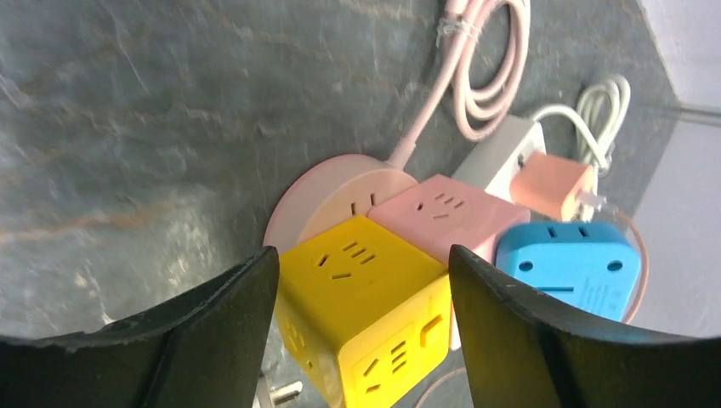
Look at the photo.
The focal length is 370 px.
Operator: The point at (559, 362) — depth (centimetres)? Reply in plain English.
Robot: It's about 6.3 cm away.
Operator: Estimate the distance that separates the point at (677, 78) and the point at (114, 167). Give it in centimetres. Reply in plain English.
Robot: I'd say 74.4 cm.
Operator: Depth comparison between the point at (208, 325) and the point at (114, 167): which is farther? Reply in plain English.
Robot: The point at (114, 167) lies farther out.
Operator: Is the point at (677, 78) more than 30 cm from where the picture was taken?
Robot: yep
